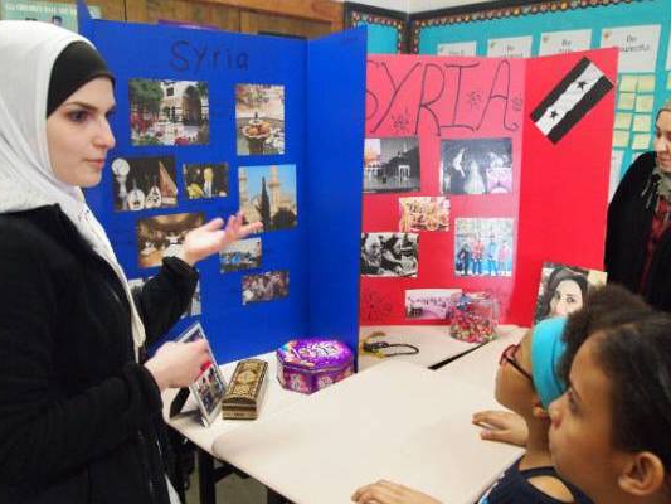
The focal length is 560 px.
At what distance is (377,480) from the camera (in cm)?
111

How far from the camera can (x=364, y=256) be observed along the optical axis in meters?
2.01

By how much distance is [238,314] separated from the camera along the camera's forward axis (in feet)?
5.60

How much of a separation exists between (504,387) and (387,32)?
8.98 ft

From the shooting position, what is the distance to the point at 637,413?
0.68 metres

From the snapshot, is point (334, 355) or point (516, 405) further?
point (334, 355)

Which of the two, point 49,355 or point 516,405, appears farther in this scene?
point 516,405

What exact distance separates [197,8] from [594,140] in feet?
5.88

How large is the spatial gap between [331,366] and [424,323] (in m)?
0.64

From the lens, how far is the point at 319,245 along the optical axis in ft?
5.72

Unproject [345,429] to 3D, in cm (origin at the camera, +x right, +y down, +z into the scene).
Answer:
(2, 41, 130)

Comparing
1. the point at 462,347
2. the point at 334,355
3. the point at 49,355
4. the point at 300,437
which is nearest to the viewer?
the point at 49,355

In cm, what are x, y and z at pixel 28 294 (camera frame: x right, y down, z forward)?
(-40, 6, 73)

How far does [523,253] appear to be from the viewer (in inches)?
81.1

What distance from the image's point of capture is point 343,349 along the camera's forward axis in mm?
1617

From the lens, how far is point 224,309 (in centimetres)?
168

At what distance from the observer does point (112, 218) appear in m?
1.42

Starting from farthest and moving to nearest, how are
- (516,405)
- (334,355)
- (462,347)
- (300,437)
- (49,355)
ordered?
1. (462,347)
2. (334,355)
3. (300,437)
4. (516,405)
5. (49,355)

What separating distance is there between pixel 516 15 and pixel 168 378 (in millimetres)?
2742

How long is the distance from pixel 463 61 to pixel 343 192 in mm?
730

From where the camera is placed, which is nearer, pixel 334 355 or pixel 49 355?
pixel 49 355

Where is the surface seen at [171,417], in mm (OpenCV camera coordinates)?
(-407, 411, 1383)

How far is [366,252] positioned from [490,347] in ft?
1.74
